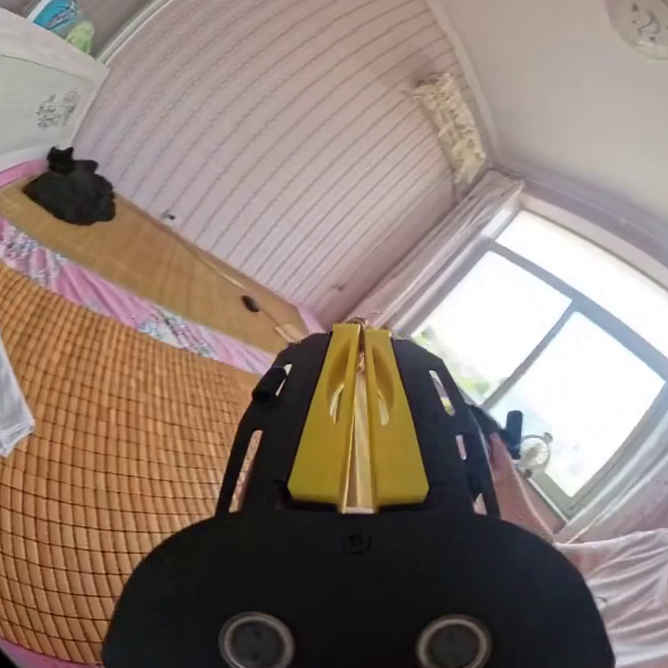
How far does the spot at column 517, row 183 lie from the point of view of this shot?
2.42m
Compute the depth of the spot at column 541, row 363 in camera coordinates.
2.11m
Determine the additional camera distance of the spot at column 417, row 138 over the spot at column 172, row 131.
0.75m
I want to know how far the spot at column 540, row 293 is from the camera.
2.32m
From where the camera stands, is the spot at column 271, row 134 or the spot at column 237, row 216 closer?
the spot at column 271, row 134
